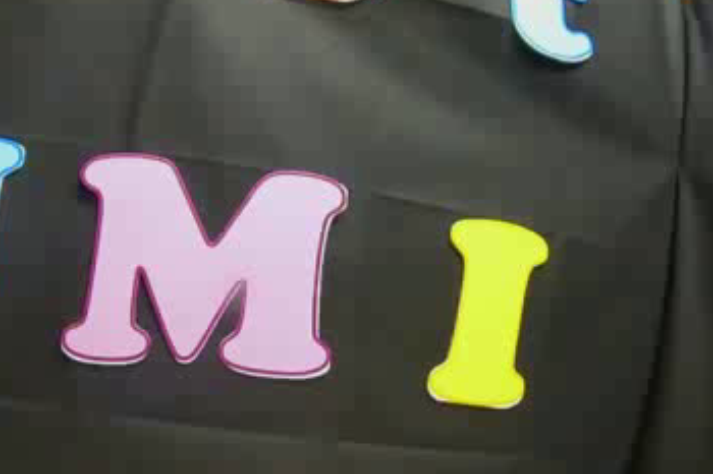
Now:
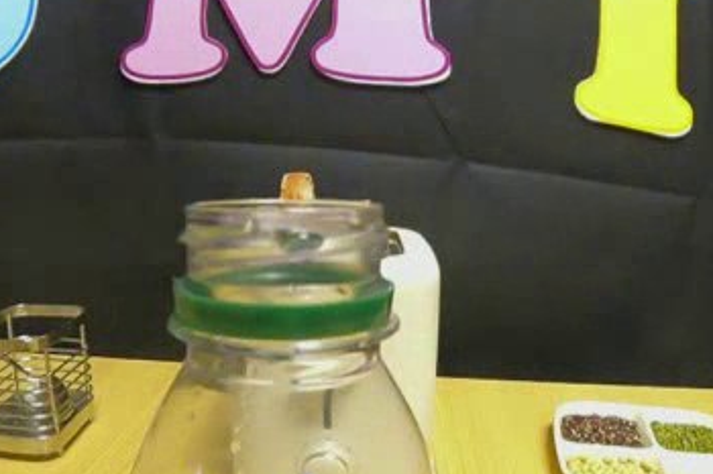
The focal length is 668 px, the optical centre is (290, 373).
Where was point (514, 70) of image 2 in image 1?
[381, 358]
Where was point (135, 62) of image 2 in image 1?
[73, 340]
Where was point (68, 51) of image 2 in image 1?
[14, 315]
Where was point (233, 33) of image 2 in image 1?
[157, 324]
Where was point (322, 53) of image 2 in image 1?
[228, 349]
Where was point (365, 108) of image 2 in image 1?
[258, 394]
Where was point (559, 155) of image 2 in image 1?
[409, 429]
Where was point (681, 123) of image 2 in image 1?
[513, 396]
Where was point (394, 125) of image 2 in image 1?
[279, 407]
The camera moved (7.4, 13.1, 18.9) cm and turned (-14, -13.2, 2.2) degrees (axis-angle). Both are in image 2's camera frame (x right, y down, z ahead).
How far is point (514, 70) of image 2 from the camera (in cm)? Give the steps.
Match in image 1: (381, 358)
Lens distortion: too large to triangulate
Depth ≈ 60.1 cm
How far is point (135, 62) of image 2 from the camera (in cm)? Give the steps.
Match in image 1: (73, 340)
Lens distortion: too large to triangulate
Depth ≈ 61.4 cm
